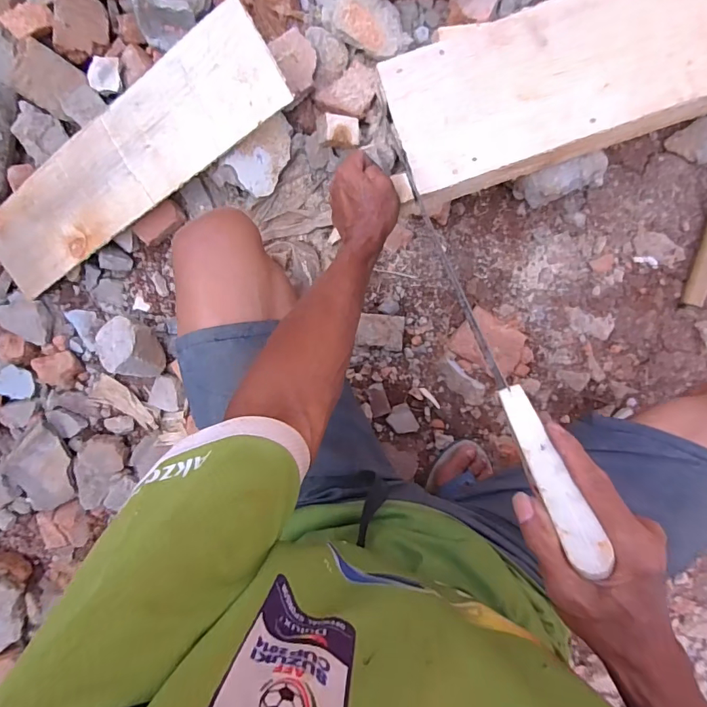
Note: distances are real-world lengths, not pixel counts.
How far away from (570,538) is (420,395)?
1.510ft

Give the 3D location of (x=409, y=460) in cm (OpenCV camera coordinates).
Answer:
(9.3, 17.4, 75.9)

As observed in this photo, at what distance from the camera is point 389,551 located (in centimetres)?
40.8

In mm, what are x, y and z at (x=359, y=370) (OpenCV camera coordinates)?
(9, 25, 757)

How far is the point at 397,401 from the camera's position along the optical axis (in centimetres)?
75.0

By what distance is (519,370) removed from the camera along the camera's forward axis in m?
0.705

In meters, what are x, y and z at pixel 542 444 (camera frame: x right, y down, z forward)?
(0.130, 0.061, 0.311)

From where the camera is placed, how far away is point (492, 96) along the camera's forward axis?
0.466m

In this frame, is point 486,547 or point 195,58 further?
point 195,58

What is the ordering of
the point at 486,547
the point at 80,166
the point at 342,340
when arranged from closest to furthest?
the point at 342,340 → the point at 486,547 → the point at 80,166

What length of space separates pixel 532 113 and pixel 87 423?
884mm

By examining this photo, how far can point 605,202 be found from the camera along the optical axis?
67.1 centimetres

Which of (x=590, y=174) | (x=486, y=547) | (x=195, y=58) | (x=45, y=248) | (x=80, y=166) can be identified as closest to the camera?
(x=486, y=547)

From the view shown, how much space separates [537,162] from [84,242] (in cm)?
69.4

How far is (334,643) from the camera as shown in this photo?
223mm

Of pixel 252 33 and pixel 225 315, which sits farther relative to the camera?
pixel 252 33

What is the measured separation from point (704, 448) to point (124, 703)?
528 millimetres

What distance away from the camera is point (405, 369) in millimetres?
749

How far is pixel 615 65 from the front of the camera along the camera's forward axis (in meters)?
0.456

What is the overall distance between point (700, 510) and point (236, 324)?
51.6cm

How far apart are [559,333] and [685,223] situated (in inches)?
9.81

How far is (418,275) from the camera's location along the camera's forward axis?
0.723 m

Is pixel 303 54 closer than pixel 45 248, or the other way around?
pixel 303 54
